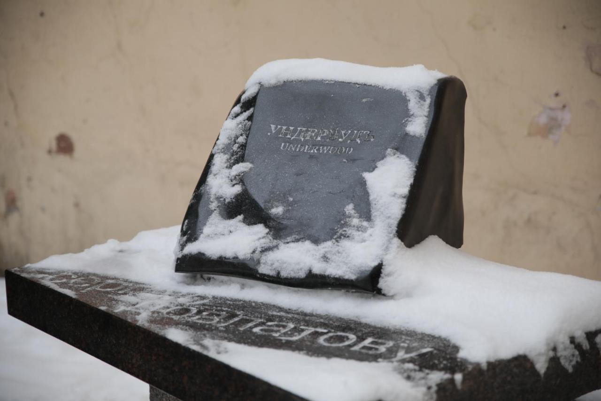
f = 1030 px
### How far back from the lens is the typewriter sculpture?
about 142cm

### How much distance separates the camera from the spot at pixel x=243, y=247?
about 139cm

### Less than 90cm from the camera: is that where the spot at pixel x=431, y=215 is?
no

### How far off is the spot at pixel x=370, y=210 from whoever took this picture?
about 137cm

### Determine the distance from the typewriter sculpture at pixel x=327, y=175 to the spot at pixel x=431, y=215.
about 16cm

### camera to the spot at pixel x=34, y=304 distance pls
about 143cm

### Measure how far the spot at pixel x=34, y=304 and the spot at pixel x=243, y=247 are from each other.
about 31cm

